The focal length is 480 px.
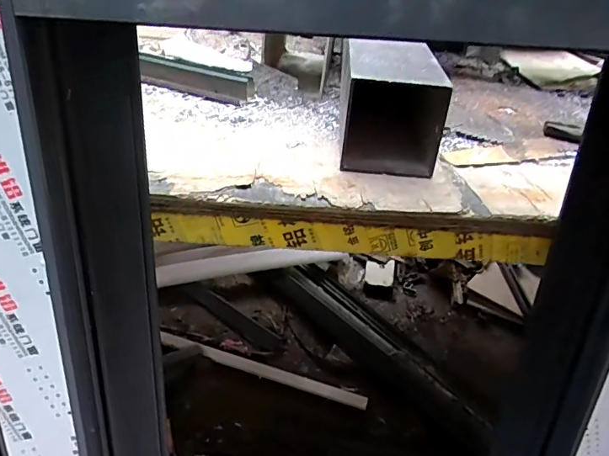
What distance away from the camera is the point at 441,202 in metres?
0.365

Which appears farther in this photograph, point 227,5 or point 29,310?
point 29,310

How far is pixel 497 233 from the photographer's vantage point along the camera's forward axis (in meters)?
0.361

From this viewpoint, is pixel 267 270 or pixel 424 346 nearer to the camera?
pixel 424 346

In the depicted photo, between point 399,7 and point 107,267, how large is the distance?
0.211 meters

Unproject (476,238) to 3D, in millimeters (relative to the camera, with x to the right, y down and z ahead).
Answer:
(132, 8, 367)

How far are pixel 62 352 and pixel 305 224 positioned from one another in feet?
0.606

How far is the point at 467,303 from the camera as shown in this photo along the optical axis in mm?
1289

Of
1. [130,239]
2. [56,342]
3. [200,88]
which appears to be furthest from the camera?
[200,88]

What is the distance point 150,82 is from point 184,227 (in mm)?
296

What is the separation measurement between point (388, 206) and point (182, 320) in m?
0.950

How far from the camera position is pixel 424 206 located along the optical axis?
0.357 m

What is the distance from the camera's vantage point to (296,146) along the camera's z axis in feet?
1.519

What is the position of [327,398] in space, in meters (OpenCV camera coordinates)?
(0.049, 0.366, 1.029)

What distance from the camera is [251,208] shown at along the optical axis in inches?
13.77

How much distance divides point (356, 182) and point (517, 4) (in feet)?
0.718

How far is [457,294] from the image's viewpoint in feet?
4.275

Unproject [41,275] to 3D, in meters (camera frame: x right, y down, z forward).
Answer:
(-0.123, 0.022, 0.228)

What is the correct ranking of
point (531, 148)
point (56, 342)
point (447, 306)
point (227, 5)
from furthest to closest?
point (447, 306)
point (531, 148)
point (56, 342)
point (227, 5)

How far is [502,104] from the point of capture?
24.68 inches

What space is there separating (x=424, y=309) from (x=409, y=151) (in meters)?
0.878

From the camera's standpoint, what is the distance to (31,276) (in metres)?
0.227

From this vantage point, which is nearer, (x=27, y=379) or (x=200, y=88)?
(x=27, y=379)
